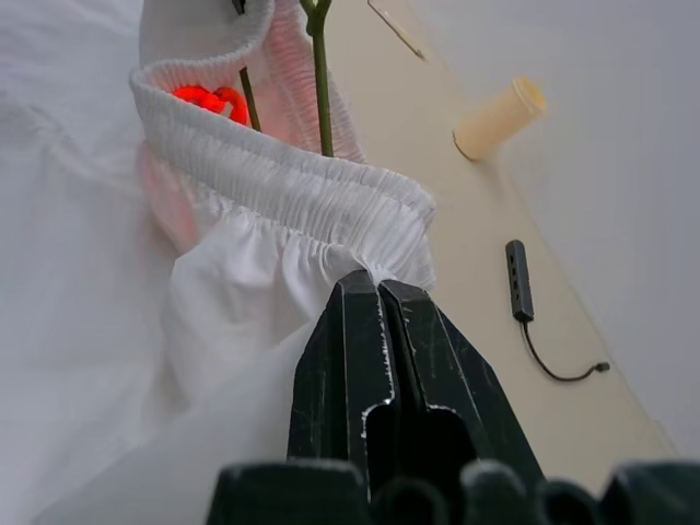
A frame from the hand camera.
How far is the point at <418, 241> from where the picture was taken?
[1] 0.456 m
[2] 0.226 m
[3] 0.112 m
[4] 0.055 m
3
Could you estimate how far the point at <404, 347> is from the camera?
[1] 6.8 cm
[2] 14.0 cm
1
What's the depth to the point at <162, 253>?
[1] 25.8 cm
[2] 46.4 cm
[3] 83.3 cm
1
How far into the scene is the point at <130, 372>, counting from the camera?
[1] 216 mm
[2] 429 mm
1
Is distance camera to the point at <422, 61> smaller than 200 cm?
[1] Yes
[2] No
1
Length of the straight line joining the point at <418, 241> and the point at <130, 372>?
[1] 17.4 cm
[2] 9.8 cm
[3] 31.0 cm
1
